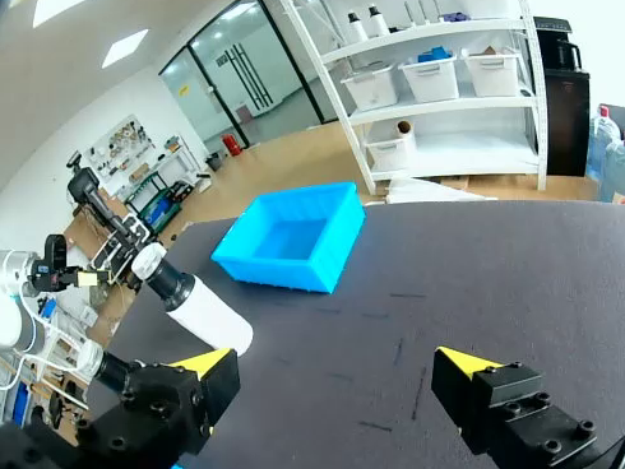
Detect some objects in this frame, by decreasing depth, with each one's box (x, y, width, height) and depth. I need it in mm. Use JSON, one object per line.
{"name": "white metal shelf", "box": [371, 133, 167, 48], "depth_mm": 1523}
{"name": "white plastic basket", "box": [366, 127, 51, 45], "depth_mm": 1500}
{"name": "white plastic basket", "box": [341, 65, 57, 46], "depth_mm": 1267}
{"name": "white metal shelf", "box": [349, 84, 188, 42], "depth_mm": 1244}
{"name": "white bottle", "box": [348, 11, 21, 32], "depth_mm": 1077}
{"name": "white plastic basket", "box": [399, 56, 60, 46], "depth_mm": 1064}
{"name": "white plastic basket", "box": [462, 51, 57, 46], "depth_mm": 911}
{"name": "blue plastic bin", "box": [212, 182, 153, 111], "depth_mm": 480}
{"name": "white bottle", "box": [131, 243, 122, 113], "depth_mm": 278}

